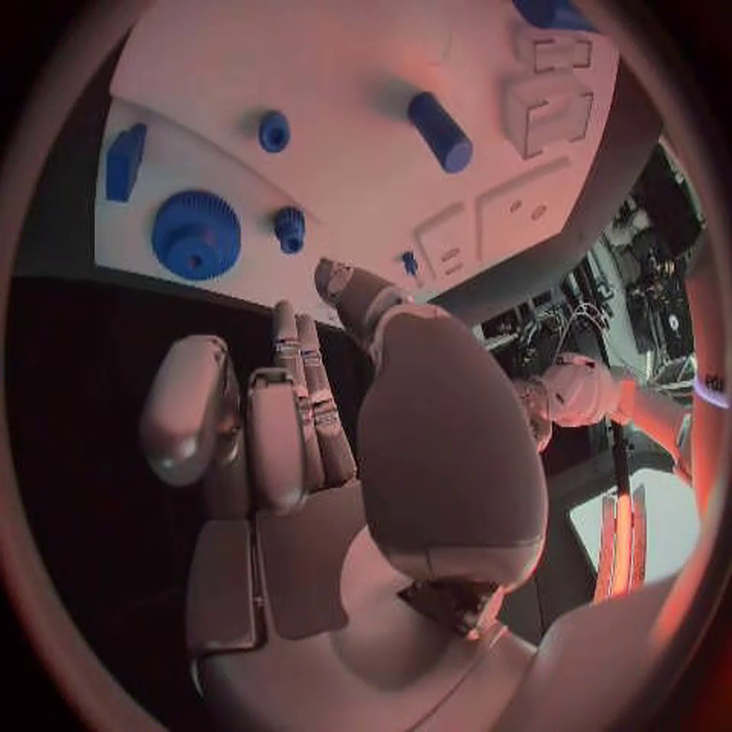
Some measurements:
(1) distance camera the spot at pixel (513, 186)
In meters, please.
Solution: 0.129 m or so.
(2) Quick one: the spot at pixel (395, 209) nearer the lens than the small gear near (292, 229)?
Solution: nope
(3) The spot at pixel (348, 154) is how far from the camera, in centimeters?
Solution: It's about 9.1 cm away.
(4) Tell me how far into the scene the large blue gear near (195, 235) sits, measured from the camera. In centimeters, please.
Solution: About 8.7 cm from the camera.
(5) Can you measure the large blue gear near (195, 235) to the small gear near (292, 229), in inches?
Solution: Somewhere around 2.4 in.
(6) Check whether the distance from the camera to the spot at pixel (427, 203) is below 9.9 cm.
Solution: nope
